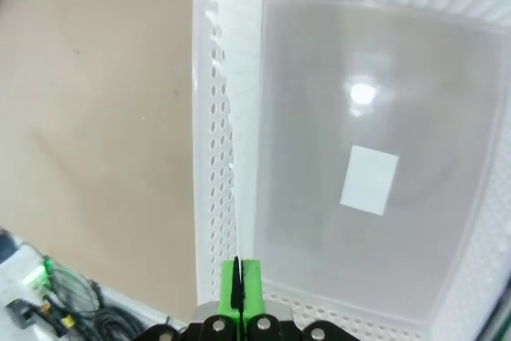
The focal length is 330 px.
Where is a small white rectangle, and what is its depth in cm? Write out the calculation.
Pixel: (369, 180)
Opposite edges: (346, 175), (391, 186)
Size in the image = √((391 − 346)² + (186 − 175)²) = 46 px
Physical size ≈ 3.6 cm
Depth = focal length × physical size / size in the image = 330 × 3.6 / 46 = 25.8 cm
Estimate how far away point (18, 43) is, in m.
0.37
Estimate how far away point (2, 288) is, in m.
0.72
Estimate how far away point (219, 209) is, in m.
0.25
